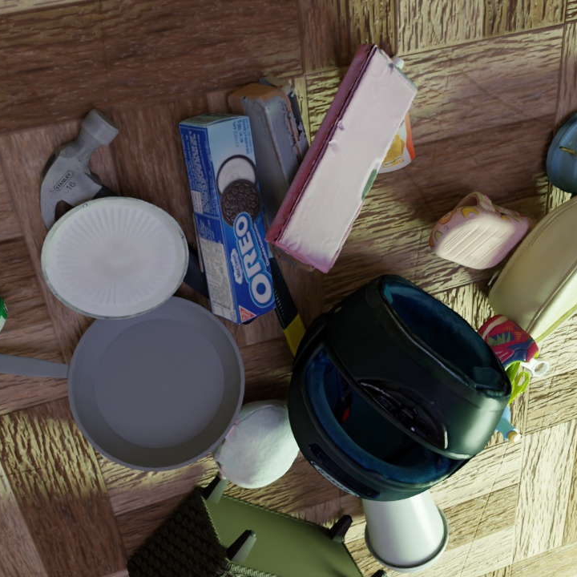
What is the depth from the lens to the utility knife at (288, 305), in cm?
92.4
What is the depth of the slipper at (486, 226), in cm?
93.5
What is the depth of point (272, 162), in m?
0.785
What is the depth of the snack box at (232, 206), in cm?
80.7
